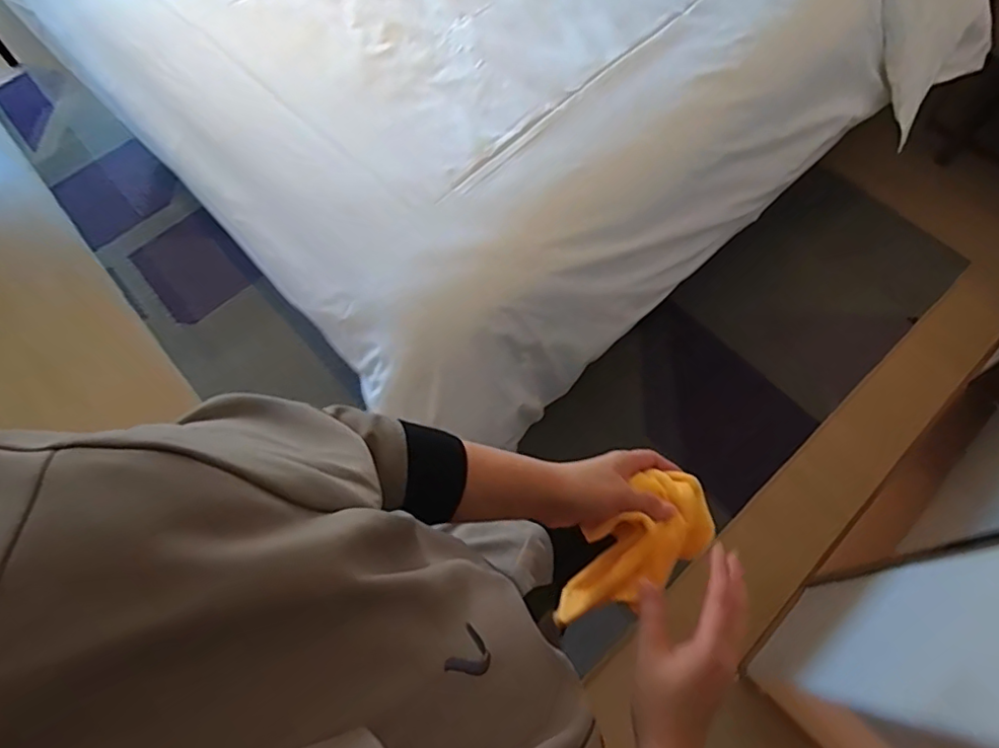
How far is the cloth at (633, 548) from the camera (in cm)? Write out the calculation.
Edges: (552, 617), (703, 489)
Real size ≈ 17.3 cm
Apparent size = sqrt((703 - 552)^2 + (617 - 489)^2) = 198 px
Focal length ≈ 590 px
Depth = focal length * real size / apparent size = 590 * 17.3 / 198 = 51.6 cm
